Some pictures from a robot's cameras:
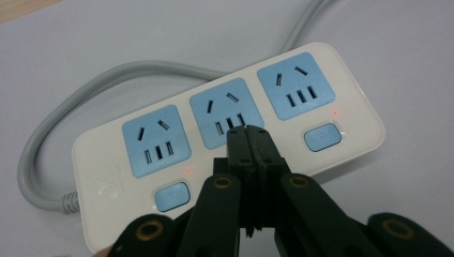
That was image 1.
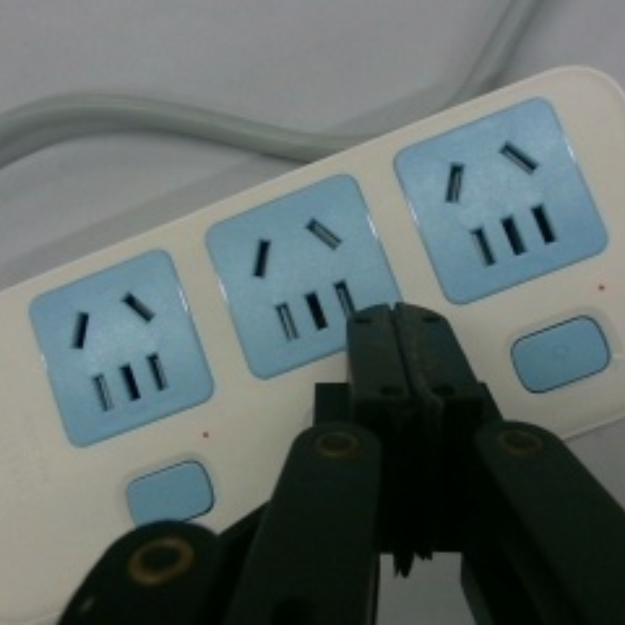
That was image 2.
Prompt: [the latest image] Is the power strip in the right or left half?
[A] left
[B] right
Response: [A]

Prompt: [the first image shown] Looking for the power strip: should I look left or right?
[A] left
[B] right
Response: [A]

